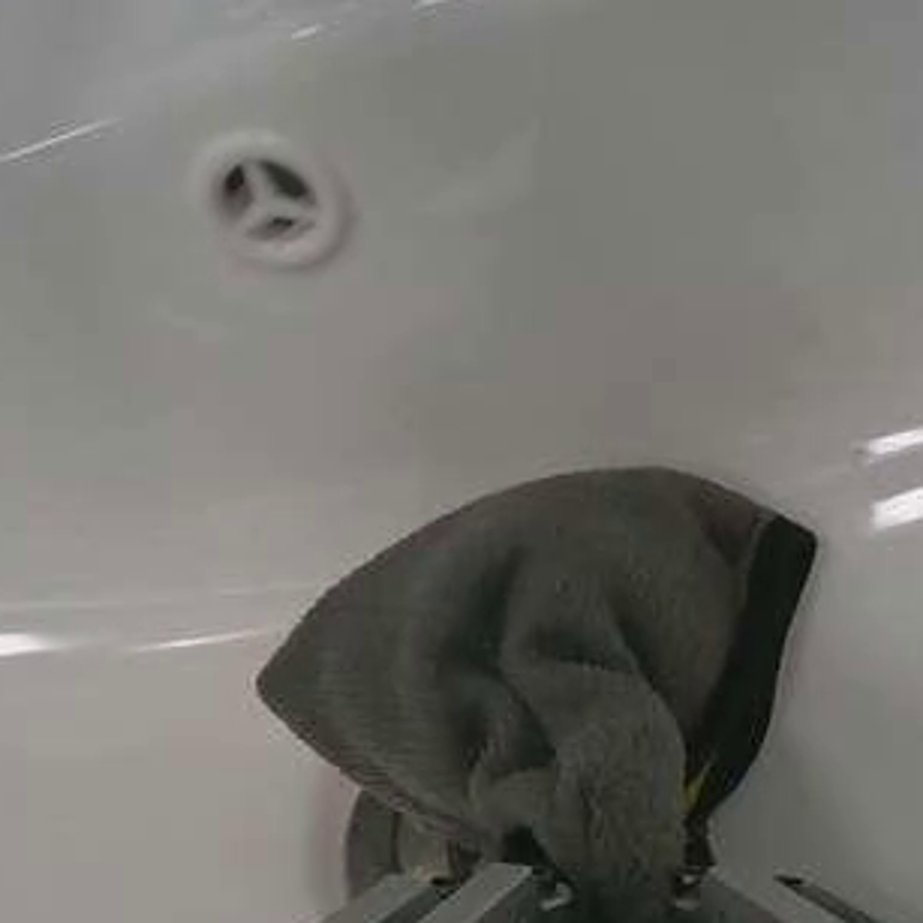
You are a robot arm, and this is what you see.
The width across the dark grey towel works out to 8.3 cm.
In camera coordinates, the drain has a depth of 22.4 cm.
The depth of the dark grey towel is 20.4 cm.
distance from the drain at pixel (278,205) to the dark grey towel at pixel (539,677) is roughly 10.4 cm
